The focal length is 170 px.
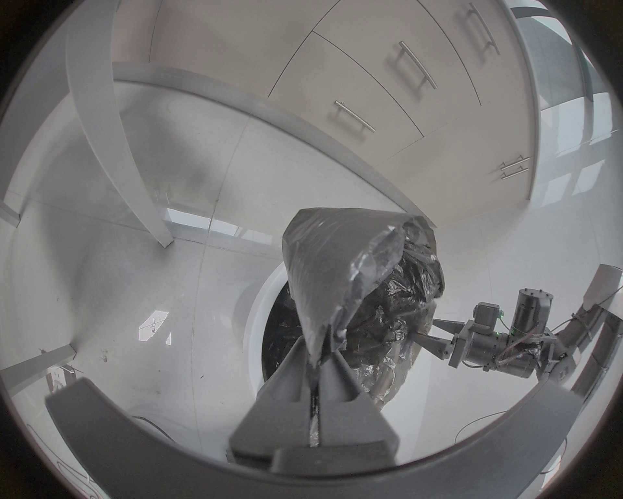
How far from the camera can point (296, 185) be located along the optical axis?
1.656ft

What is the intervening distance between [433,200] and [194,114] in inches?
42.10

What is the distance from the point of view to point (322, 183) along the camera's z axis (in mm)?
575

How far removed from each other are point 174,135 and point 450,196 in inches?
44.35

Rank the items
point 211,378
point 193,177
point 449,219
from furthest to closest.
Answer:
point 449,219 → point 193,177 → point 211,378

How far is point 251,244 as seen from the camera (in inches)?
15.16

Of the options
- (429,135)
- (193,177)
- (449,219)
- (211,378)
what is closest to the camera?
(211,378)

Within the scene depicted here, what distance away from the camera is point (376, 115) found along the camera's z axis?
39.5 cm

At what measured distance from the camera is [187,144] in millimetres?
329

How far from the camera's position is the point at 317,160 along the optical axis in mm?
592

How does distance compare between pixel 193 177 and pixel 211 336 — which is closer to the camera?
pixel 211 336

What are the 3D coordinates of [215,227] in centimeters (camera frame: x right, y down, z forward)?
(-21.5, -4.8, 34.3)

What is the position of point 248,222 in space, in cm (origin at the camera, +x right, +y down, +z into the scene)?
(-15.3, -6.7, 39.3)

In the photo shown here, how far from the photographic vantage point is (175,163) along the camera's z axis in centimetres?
30.8

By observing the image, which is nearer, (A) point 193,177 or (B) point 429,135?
(A) point 193,177

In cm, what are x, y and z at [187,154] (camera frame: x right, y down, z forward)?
(-31.4, -24.0, 32.8)

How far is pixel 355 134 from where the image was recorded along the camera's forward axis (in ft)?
1.555

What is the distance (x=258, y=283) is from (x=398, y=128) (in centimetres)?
60.7

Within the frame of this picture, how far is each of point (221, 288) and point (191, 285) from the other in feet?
0.204

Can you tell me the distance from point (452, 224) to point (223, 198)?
1.299m

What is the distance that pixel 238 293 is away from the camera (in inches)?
13.35

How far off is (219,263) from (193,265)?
0.178 ft

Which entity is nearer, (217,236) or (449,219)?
(217,236)
